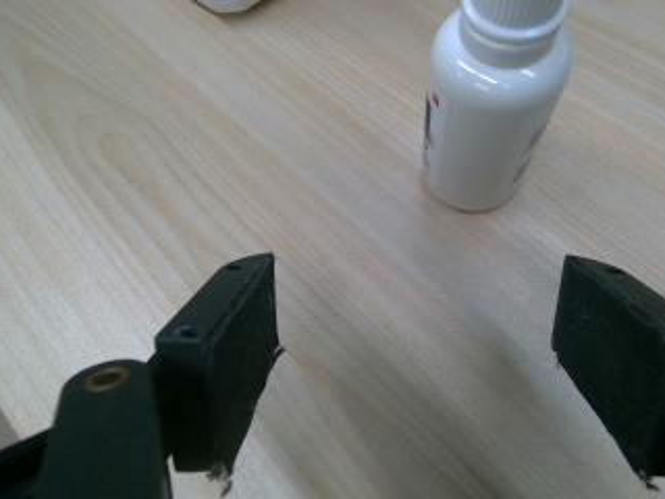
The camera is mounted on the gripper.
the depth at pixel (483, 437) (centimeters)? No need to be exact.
I'd estimate 11cm.
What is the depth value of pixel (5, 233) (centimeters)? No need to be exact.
15cm from the camera.
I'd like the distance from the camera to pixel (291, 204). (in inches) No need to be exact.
The camera is 6in from pixel (291, 204).
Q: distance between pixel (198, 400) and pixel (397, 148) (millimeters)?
Roughly 106mm.
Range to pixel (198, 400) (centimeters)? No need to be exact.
Roughly 7cm.
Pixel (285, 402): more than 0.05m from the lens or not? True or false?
True.
